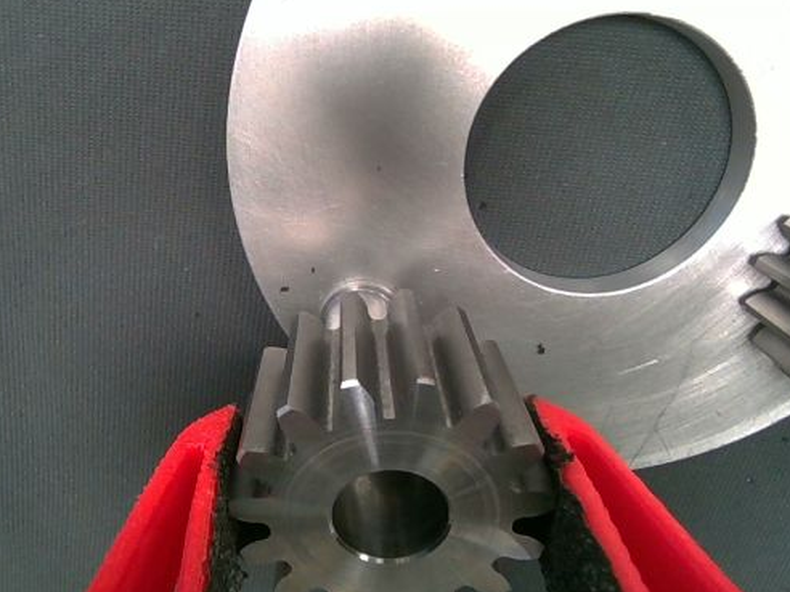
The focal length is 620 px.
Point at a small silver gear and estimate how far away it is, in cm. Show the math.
Pixel: (387, 494)
Edges: (241, 440), (548, 478)
Size in the image = √((548 − 241)² + (478 − 440)²) = 309 px
True size ≈ 4.0 cm
Distance from the camera = focal length × true size ÷ size in the image = 620 × 4.0 ÷ 309 = 8.0 cm
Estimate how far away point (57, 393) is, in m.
0.142
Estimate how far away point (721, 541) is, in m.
0.146
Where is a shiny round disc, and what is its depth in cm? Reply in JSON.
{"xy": [352, 119], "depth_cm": 10.9}
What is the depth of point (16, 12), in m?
0.113
